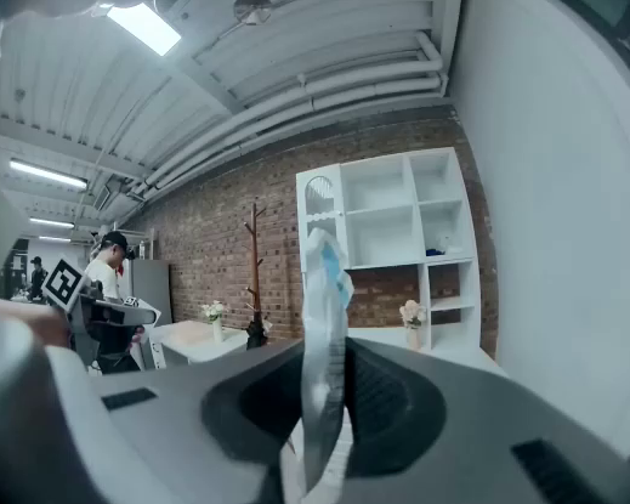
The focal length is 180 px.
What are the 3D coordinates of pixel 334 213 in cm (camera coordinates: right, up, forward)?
(11.3, 22.8, 105.3)

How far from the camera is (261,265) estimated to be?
1607mm

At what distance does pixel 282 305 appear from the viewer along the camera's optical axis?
1510mm

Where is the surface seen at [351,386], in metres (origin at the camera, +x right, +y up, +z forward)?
(0.020, -0.076, 0.089)

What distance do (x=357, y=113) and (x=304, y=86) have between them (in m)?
0.550

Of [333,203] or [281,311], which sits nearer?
[333,203]

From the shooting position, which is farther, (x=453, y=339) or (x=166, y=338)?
(x=166, y=338)

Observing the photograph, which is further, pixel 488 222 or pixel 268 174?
pixel 268 174

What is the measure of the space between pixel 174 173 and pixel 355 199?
2.201 m

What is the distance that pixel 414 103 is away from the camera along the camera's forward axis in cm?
119.2

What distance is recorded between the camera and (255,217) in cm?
116.7

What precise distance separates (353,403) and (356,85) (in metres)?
1.779

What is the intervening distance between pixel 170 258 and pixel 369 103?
2911 millimetres

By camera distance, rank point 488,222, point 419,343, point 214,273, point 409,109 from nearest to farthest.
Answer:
point 419,343 < point 488,222 < point 409,109 < point 214,273

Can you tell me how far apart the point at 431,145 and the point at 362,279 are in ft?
3.893

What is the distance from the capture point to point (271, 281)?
5.124 ft

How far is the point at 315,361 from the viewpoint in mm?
92

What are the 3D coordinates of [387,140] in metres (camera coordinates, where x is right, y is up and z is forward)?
(0.581, 0.904, 1.277)

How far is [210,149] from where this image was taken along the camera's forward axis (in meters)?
1.609

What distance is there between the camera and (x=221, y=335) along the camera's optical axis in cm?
132.0

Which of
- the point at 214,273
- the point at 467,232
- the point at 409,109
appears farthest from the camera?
the point at 214,273

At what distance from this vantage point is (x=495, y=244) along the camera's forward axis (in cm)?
94.3

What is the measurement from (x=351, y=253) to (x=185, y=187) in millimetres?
2466
